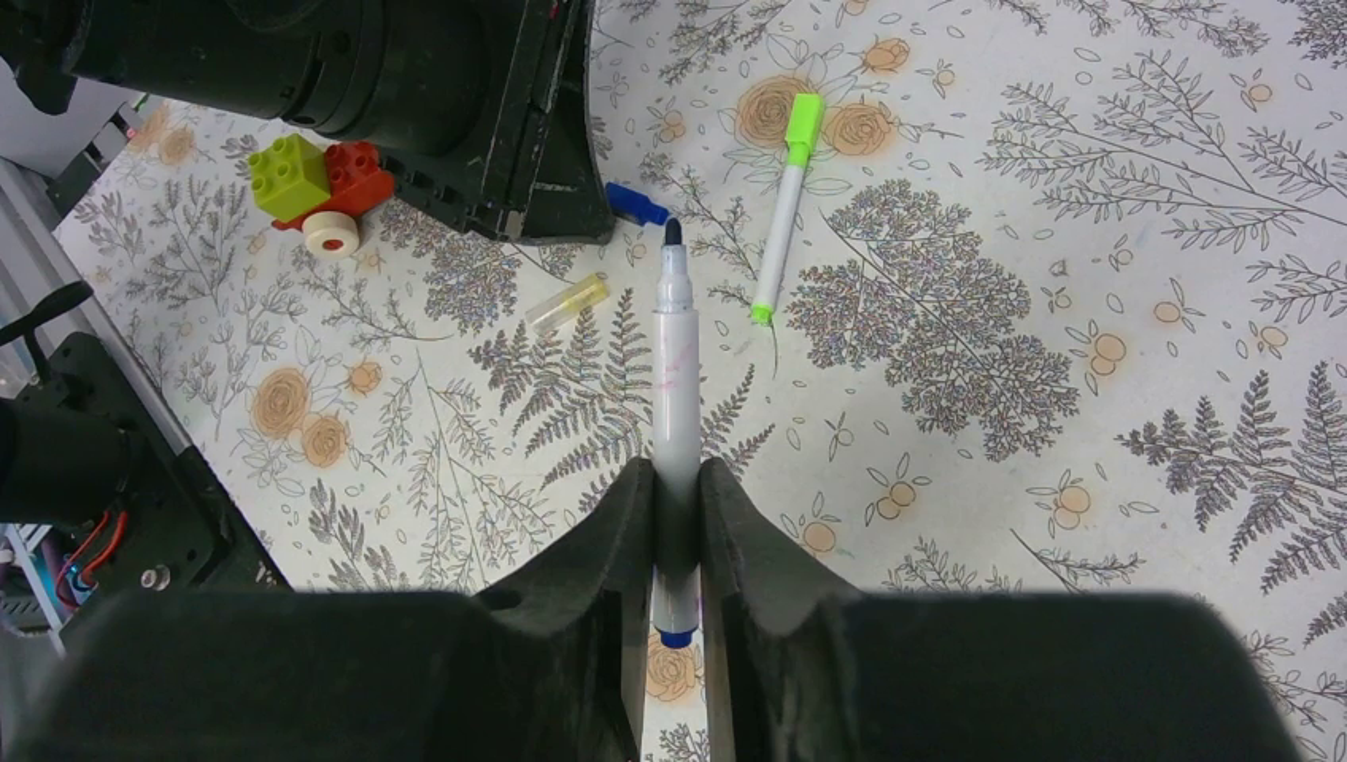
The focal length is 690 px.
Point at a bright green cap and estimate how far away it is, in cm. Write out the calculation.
Position in the image: (806, 111)
Opposite edges: (795, 164), (811, 94)
Apparent size = √((811 − 795)² + (164 − 94)²) = 72 px
Real size ≈ 3.3 cm
Depth = focal length × real size / apparent size = 690 × 3.3 / 72 = 31.6 cm
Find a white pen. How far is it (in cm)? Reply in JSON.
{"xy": [675, 599], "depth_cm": 13.3}
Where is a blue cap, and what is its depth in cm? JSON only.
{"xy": [632, 207], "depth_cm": 32.5}
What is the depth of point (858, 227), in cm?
30.1
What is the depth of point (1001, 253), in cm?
28.0
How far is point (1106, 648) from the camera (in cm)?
3.2
